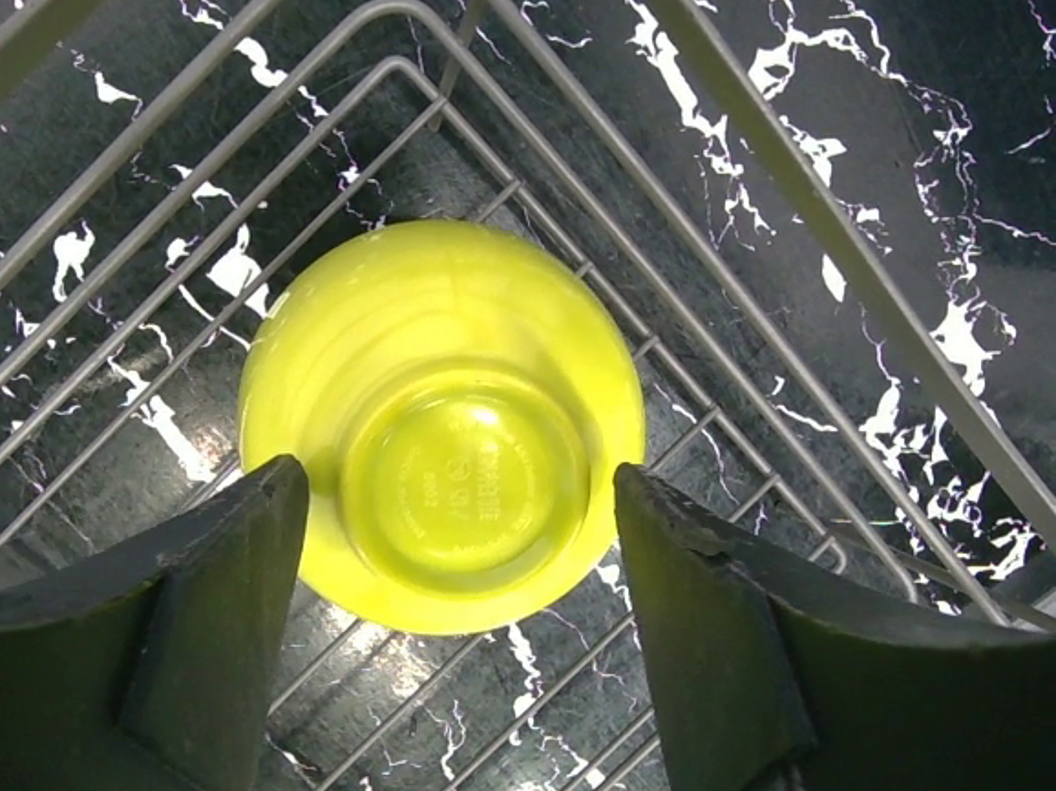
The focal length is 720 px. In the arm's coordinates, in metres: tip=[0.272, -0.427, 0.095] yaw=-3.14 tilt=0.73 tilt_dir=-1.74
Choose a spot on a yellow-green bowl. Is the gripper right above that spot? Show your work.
Yellow-green bowl: pixel (444, 377)
Going straight down, the gripper lands at: (464, 475)
Error right in the picture ≈ -0.006 m
Error up in the picture ≈ 0.022 m
Picture right, in the arm's axes = (cos(yaw), sin(yaw)) = (cos(-3.14), sin(-3.14)) = (-1.000, -0.002)
Picture up, in the arm's axes = (-sin(yaw), cos(yaw)) = (0.002, -1.000)
Move = error right × picture right + error up × picture up = -0.006 × (-1.000, -0.002) + 0.022 × (0.002, -1.000) = (0.006, -0.022) m
Goal = tip + move = (0.272, -0.427) + (0.006, -0.022) = (0.278, -0.449) m
Length of the move = √(0.006² + (-0.022)²) = 0.023 m
Lined up (within 0.02 m)? 0.023 ≥ 0.02, so no
